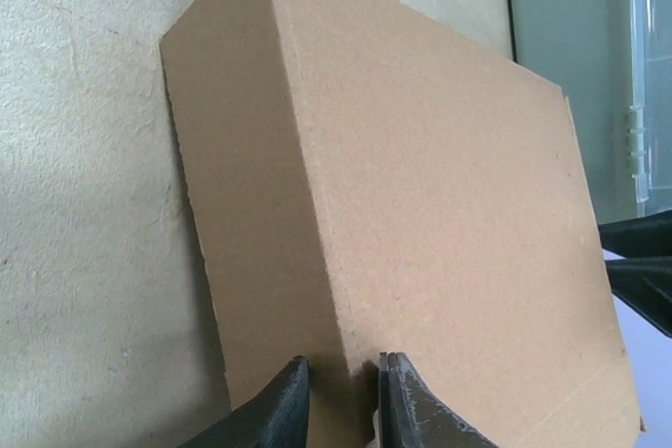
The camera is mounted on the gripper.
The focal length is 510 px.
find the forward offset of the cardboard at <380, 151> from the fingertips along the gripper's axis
about 6.6cm
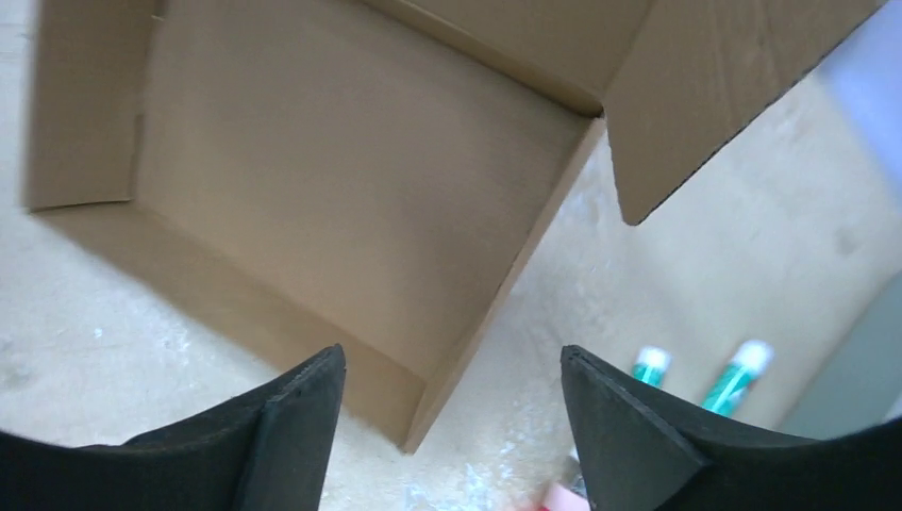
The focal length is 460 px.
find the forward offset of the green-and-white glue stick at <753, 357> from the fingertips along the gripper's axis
about 8.5cm
